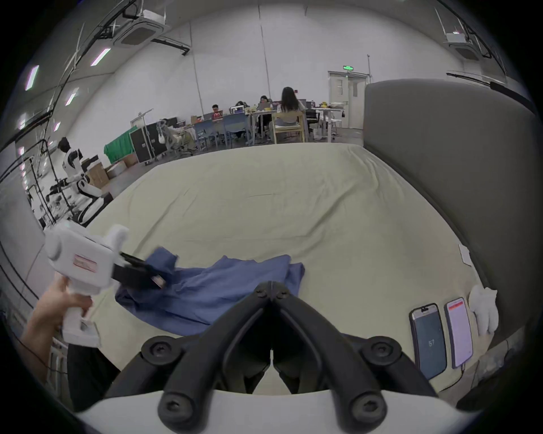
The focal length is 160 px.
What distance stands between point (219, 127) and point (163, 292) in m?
3.859

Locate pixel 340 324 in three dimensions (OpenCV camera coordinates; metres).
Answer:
(0.122, 0.190, 0.229)

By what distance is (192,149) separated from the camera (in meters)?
3.959

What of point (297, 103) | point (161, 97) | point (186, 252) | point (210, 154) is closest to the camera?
point (186, 252)

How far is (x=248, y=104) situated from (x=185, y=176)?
5448 millimetres

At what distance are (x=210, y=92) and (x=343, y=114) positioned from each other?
4870mm

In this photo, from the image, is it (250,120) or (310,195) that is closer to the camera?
(310,195)

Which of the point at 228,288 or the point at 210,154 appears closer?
the point at 228,288

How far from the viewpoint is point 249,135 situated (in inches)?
130.69

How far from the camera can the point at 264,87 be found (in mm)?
4394

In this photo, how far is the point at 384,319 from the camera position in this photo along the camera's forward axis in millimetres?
212

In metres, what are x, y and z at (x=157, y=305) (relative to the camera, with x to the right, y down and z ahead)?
(-0.243, 0.188, 0.254)

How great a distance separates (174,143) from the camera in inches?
127.97

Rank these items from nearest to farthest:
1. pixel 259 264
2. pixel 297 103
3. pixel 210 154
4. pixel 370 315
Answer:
pixel 370 315, pixel 259 264, pixel 210 154, pixel 297 103

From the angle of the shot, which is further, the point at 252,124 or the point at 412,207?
the point at 252,124

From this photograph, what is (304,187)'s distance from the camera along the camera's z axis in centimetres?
61.4

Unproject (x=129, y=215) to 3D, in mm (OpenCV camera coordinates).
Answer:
(-737, -9, 626)

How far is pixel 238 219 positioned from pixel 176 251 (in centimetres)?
21.6

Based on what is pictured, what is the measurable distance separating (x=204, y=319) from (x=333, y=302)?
0.241 meters

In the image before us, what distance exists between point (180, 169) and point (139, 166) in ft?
19.041

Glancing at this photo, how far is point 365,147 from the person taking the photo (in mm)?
1059

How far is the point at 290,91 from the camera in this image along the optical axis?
6.900 feet

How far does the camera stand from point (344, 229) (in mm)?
410
